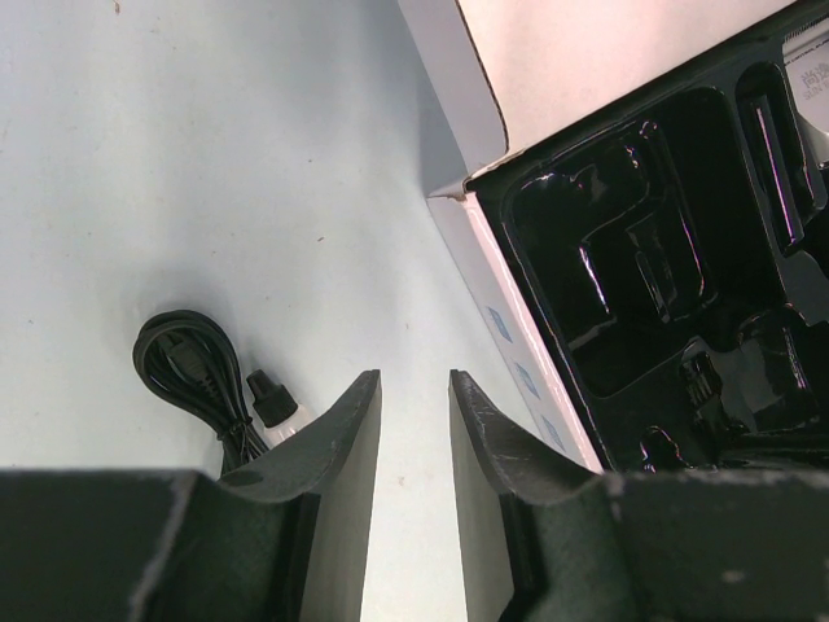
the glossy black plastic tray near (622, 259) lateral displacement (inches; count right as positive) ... +3.5
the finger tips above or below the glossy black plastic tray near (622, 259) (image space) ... below
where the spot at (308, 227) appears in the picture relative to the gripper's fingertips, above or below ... above
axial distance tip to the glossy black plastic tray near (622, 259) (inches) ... 2.8
